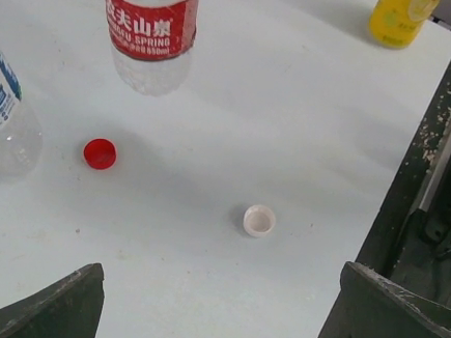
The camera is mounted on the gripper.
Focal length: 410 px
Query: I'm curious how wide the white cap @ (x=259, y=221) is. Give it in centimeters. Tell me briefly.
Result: The white cap @ (x=259, y=221) has a width of 3.2 cm.
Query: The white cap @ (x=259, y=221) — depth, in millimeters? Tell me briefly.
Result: In this image, the depth of the white cap @ (x=259, y=221) is roughly 413 mm.
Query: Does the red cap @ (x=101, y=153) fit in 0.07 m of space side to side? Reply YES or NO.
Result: YES
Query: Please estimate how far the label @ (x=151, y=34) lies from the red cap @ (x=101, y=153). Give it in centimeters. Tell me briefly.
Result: The 3D distance between the label @ (x=151, y=34) and the red cap @ (x=101, y=153) comes to 17.8 cm.
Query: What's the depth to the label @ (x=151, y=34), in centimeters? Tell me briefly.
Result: The range from the camera to the label @ (x=151, y=34) is 27.2 cm.
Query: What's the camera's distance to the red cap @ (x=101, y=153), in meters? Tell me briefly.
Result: The distance between the lens and the red cap @ (x=101, y=153) is 0.420 m.
